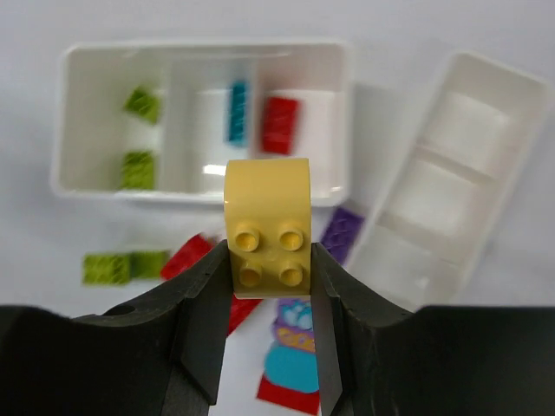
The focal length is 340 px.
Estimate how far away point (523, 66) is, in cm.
35.1
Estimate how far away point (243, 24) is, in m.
0.390
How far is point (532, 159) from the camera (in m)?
0.346
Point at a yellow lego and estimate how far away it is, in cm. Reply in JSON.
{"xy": [266, 192], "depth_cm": 12.4}
